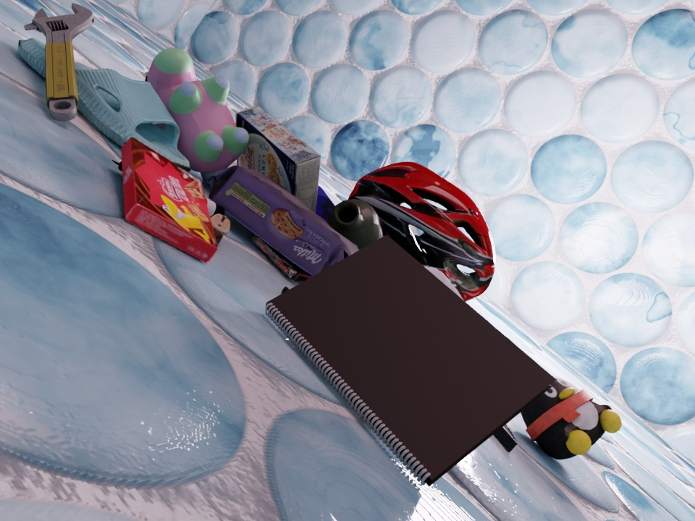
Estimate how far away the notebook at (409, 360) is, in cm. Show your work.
Edges: (332, 265), (491, 435)
Physical span across the view ≈ 20.1 cm
Span in pixels = √((491 − 332)² + (435 − 265)²) = 233 px
Focal length ≈ 660 px
Distance from the camera = focal length × physical span / span in pixels = 660 × 20.1 / 233 = 56.9 cm
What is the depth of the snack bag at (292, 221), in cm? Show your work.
Edges: (219, 171), (333, 264)
Physical span across the view ≈ 17.6 cm
Span in pixels = √((333 − 219)² + (264 − 171)²) = 147 px
Distance from the camera = focal length × physical span / span in pixels = 660 × 17.6 / 147 = 79.0 cm
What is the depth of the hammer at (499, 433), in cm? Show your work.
Edges: (286, 287), (513, 448)
Physical span across the view ≈ 30.9 cm
Span in pixels = √((513 − 286)² + (448 − 287)²) = 278 px
Distance from the camera = focal length × physical span / span in pixels = 660 × 30.9 / 278 = 73.4 cm
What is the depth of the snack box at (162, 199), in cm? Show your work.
Edges: (129, 139), (208, 261)
Physical span across the view ≈ 13.9 cm
Span in pixels = √((208 − 129)² + (261 − 139)²) = 145 px
Distance from the camera = focal length × physical span / span in pixels = 660 × 13.9 / 145 = 63.3 cm
